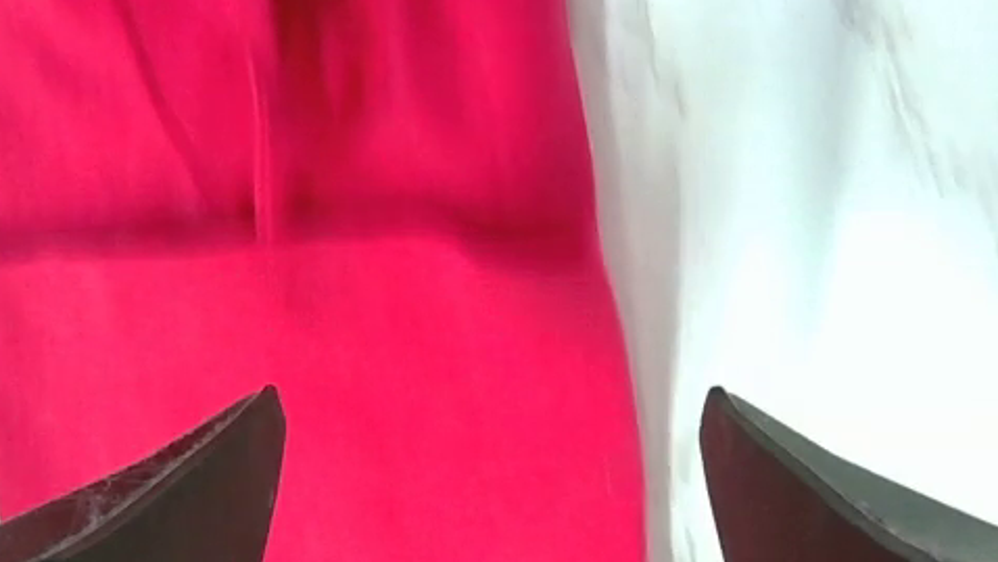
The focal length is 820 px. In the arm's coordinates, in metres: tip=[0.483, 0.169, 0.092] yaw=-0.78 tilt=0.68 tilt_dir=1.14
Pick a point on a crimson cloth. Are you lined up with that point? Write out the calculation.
Crimson cloth: at (360, 197)
Going straight down, the gripper lands at: (562, 320)
Offset right in the image: about -0.054 m
Offset up in the image: about 0.032 m
Image right, in the arm's axes = (cos(yaw), sin(yaw)) = (cos(-0.78), sin(-0.78)) = (0.711, -0.703)
Image up, in the arm's axes = (-sin(yaw), cos(yaw)) = (0.703, 0.711)
Move = offset right * image right + offset up * image up = -0.054 * (0.711, -0.703) + 0.032 * (0.703, 0.711) = (-0.016, 0.061) m
Target = tip + move = (0.483, 0.169) + (-0.016, 0.061) = (0.467, 0.230) m
Distance to move = sqrt((-0.016)^2 + 0.061^2) = 0.063 m
Lined up (within 0.02 m)? 0.063 >= 0.02, so no
